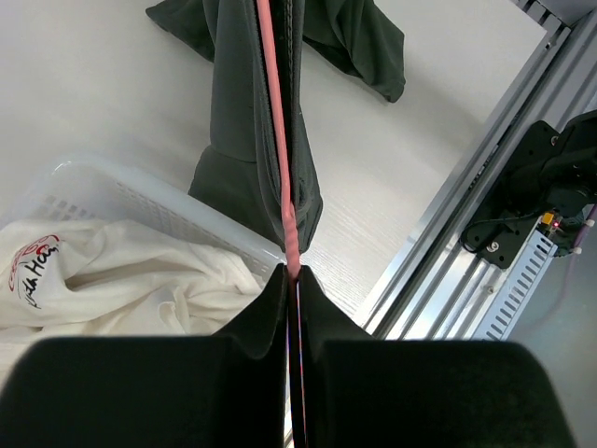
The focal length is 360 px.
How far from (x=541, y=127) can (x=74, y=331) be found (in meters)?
0.563

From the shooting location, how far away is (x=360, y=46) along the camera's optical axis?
16.59 inches

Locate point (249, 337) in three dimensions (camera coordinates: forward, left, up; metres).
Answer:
(0.077, 0.011, -0.023)

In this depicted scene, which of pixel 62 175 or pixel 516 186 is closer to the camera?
pixel 62 175

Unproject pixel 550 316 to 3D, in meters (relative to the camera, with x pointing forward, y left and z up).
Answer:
(0.453, -0.316, -0.113)

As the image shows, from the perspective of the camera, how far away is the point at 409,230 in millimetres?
440

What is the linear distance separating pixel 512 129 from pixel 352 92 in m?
0.227

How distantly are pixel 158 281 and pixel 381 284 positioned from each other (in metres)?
0.257

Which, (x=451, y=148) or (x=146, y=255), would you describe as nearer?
(x=146, y=255)

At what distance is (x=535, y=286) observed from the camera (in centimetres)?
45.4

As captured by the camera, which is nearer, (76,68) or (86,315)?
(86,315)

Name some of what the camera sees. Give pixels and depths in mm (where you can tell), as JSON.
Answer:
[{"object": "shirt", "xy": [238, 139]}, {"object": "metal rail", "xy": [467, 196], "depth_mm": 466}, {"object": "hanger", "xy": [277, 112]}]

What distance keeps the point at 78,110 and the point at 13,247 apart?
199 millimetres

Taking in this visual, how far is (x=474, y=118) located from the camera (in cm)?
47.1

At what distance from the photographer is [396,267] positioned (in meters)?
0.433

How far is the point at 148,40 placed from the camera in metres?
0.416

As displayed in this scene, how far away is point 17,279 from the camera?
0.802 feet

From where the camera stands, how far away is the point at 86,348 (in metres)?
0.034
